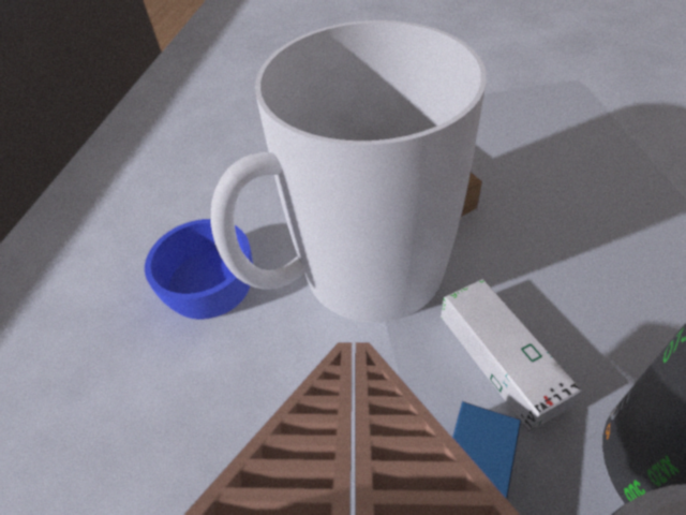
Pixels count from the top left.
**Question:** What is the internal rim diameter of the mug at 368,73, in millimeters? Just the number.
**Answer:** 93

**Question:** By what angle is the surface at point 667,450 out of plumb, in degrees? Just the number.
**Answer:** 0

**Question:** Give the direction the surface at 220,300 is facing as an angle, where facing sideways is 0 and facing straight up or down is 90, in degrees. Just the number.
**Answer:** 6

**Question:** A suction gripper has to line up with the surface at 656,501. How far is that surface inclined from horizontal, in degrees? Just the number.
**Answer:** 44

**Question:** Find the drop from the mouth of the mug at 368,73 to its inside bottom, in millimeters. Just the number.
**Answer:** 125

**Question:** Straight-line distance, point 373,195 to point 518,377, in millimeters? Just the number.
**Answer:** 112

